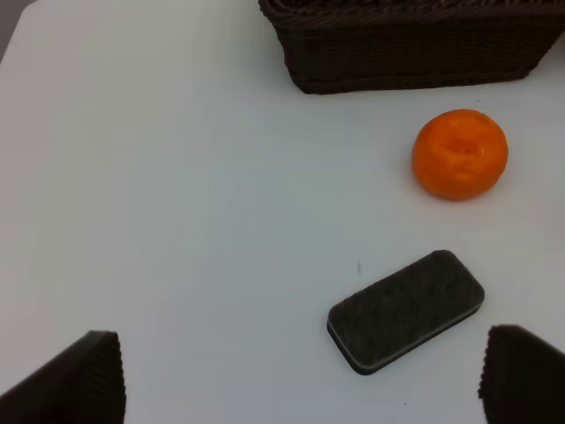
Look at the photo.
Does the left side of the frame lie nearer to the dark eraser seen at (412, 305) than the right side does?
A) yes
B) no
B)
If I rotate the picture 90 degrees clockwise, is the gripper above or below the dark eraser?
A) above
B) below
A)
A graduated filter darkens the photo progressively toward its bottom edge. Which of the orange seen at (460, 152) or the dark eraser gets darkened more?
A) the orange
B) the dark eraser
B)
